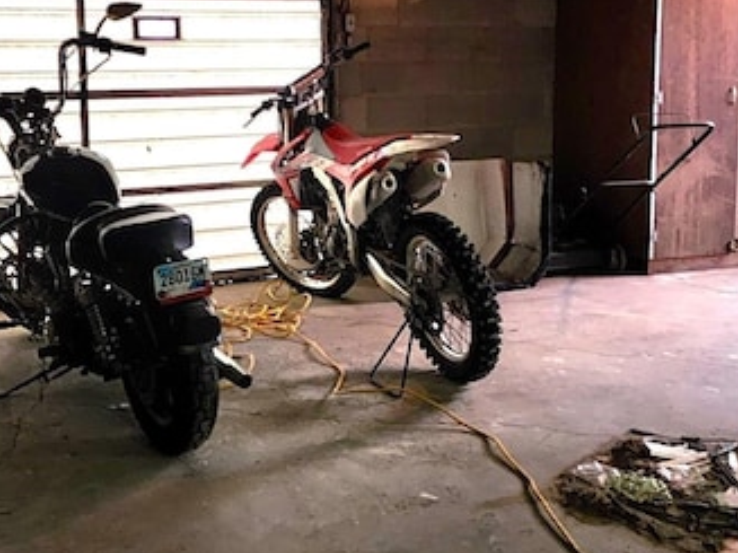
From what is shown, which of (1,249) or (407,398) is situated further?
(1,249)

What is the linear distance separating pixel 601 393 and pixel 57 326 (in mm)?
1963

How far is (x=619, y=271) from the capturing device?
593 cm

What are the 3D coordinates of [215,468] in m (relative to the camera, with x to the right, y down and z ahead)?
(-0.46, 0.57, 3.25)

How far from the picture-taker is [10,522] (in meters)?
2.91

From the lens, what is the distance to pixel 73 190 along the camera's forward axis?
367cm

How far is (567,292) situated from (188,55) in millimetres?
2378

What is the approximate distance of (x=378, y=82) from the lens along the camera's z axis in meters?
6.06

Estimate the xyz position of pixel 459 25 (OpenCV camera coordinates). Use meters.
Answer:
(0.55, -1.51, 6.24)

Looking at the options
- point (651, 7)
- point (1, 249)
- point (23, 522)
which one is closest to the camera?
point (23, 522)

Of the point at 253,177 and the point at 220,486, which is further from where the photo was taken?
the point at 253,177

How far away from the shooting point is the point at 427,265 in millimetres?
4104

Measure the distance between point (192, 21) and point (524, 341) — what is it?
2.51 m

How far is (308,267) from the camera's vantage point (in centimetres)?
561

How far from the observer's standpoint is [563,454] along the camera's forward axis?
3.33 metres

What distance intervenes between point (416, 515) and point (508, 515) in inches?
9.8

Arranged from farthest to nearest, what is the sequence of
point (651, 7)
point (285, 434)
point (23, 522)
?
1. point (651, 7)
2. point (285, 434)
3. point (23, 522)

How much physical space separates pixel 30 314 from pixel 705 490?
269 cm

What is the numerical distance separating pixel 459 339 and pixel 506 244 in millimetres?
1682

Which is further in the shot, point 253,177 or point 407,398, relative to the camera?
point 253,177

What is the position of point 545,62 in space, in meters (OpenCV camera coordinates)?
(1.11, -1.35, 6.53)

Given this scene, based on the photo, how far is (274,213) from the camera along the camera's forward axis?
225 inches

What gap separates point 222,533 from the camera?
2.83m
